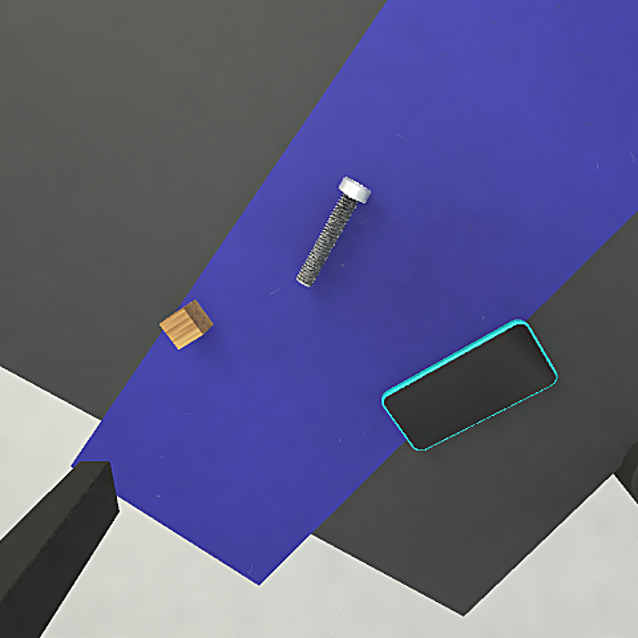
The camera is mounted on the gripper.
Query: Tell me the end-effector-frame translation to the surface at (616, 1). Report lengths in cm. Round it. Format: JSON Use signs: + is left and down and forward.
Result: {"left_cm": -19, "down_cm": -16, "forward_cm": 31}
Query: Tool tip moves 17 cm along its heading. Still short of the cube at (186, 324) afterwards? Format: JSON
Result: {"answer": true}
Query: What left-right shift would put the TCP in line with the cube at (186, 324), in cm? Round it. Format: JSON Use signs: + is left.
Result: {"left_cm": 14}
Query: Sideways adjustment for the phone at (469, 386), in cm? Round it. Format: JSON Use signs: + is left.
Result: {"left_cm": -11}
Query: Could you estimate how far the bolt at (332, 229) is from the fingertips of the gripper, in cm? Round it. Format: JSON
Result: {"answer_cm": 30}
